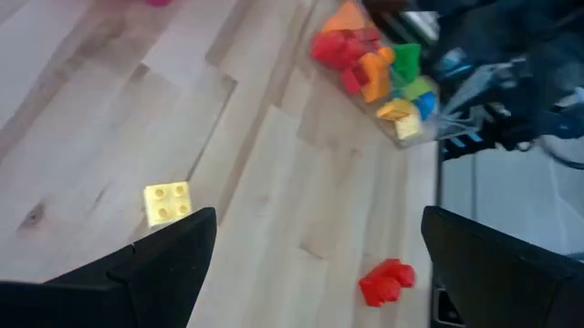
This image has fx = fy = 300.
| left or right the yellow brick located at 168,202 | Left |
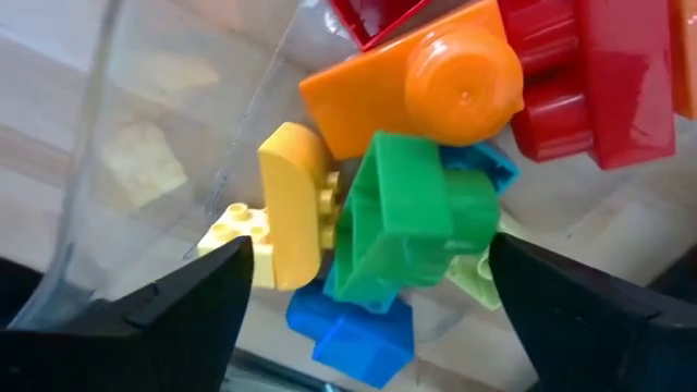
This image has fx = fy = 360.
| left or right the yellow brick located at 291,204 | Left |
